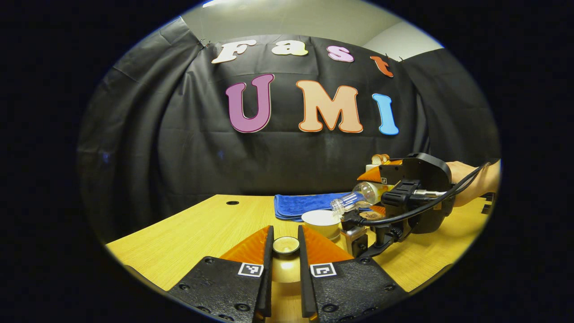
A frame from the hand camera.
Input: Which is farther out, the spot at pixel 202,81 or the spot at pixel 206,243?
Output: The spot at pixel 202,81.
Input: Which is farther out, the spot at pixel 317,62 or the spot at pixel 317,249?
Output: The spot at pixel 317,62.
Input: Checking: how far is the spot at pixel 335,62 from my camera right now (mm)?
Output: Approximately 622 mm.
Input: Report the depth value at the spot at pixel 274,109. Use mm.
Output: Approximately 624 mm.
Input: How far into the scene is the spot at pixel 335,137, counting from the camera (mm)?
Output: Approximately 639 mm.
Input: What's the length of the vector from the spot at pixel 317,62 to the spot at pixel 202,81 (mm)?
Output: Approximately 683 mm.
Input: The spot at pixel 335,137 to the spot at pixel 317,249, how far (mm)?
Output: Approximately 624 mm.
